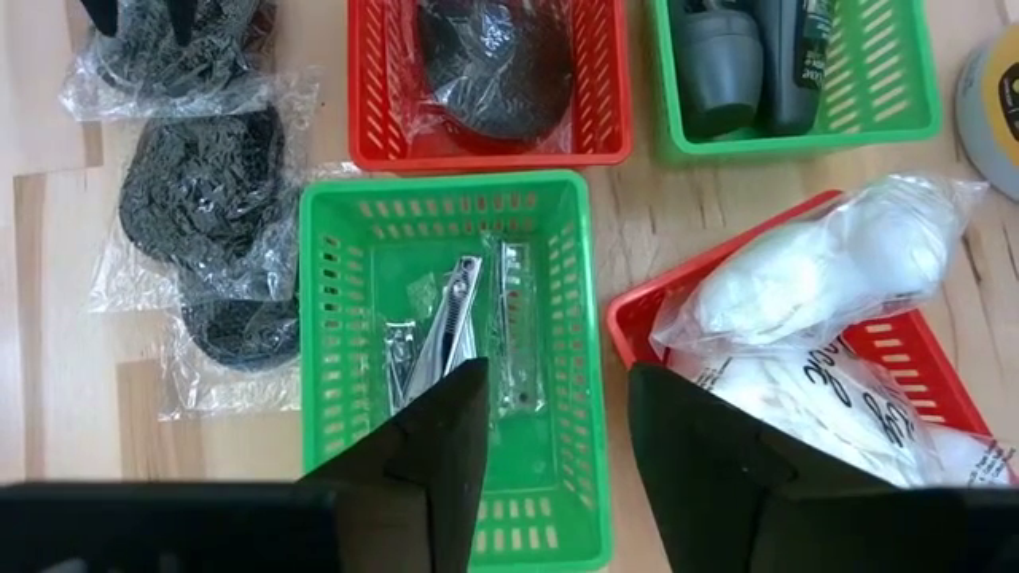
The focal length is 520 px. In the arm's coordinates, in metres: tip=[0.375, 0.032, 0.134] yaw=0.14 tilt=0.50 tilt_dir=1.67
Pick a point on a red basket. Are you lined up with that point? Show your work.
Red basket: pixel (613, 96)
Going straight down, the gripper lands at: (525, 369)
Gap right in the image ≈ 0.035 m
Gap up in the image ≈ 0.113 m
Image right, in the arm's axes = (cos(yaw), sin(yaw)) = (cos(0.14), sin(0.14)) = (0.990, 0.140)
Image up, in the arm's axes = (-sin(yaw), cos(yaw)) = (-0.140, 0.990)
Move = gap right * image right + gap up * image up = 0.035 * (0.990, 0.140) + 0.113 * (-0.140, 0.990) = (0.019, 0.117) m
New position = tip + move = (0.375, 0.032) + (0.019, 0.117) = (0.394, 0.149) m
Distance to move = sqrt(0.019^2 + 0.117^2) = 0.119 m
Lined up (within 0.02 m)? 0.119 >= 0.02, so no
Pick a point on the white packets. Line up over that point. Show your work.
White packets: pixel (812, 271)
Going straight down, the gripper lands at: (525, 369)
Gap right in the image ≈ 0.089 m
Gap up in the image ≈ 0.032 m
Image right, in the arm's axes = (cos(yaw), sin(yaw)) = (cos(0.14), sin(0.14)) = (0.990, 0.140)
Image up, in the arm's axes = (-sin(yaw), cos(yaw)) = (-0.140, 0.990)
Move = gap right * image right + gap up * image up = 0.089 * (0.990, 0.140) + 0.032 * (-0.140, 0.990) = (0.084, 0.044) m
New position = tip + move = (0.375, 0.032) + (0.084, 0.044) = (0.459, 0.076) m
Distance to move = sqrt(0.084^2 + 0.044^2) = 0.095 m
Lined up before the move (within 0.02 m)? 0.095 >= 0.02, so no
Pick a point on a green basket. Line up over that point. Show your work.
Green basket: pixel (343, 215)
Going straight down, the gripper lands at: (525, 369)
Gap right in the image ≈ -0.080 m
Gap up in the image ≈ 0.065 m
Image right, in the arm's axes = (cos(yaw), sin(yaw)) = (cos(0.14), sin(0.14)) = (0.990, 0.140)
Image up, in the arm's axes = (-sin(yaw), cos(yaw)) = (-0.140, 0.990)
Move = gap right * image right + gap up * image up = -0.080 * (0.990, 0.140) + 0.065 * (-0.140, 0.990) = (-0.088, 0.053) m
New position = tip + move = (0.375, 0.032) + (-0.088, 0.053) = (0.287, 0.085) m
Distance to move = sqrt((-0.088)^2 + 0.053^2) = 0.103 m
Lined up before the move (within 0.02 m)? 0.103 >= 0.02, so no
